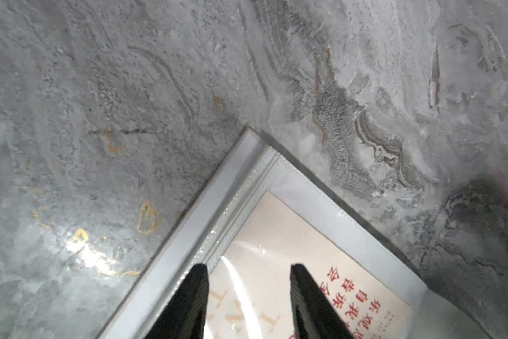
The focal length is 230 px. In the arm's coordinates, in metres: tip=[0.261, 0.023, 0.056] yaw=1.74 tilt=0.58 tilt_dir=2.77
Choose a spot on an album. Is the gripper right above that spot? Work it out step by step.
Album: at (300, 183)
Spot straight below the gripper: (230, 245)
Offset right in the image ≈ 0.045 m
Offset up in the image ≈ 0.033 m
Image right, in the arm's axes = (cos(yaw), sin(yaw)) = (cos(1.74), sin(1.74)) = (-0.168, 0.986)
Image up, in the arm's axes = (-sin(yaw), cos(yaw)) = (-0.986, -0.168)
Move = offset right × image right + offset up × image up = 0.045 × (-0.168, 0.986) + 0.033 × (-0.986, -0.168) = (-0.040, 0.039) m
Goal = tip + move = (0.261, 0.023) + (-0.040, 0.039) = (0.221, 0.062) m
Length of the move = √((-0.040)² + 0.039²) = 0.056 m
Lined up (within 0.02 m)? 0.056 ≥ 0.02, so no
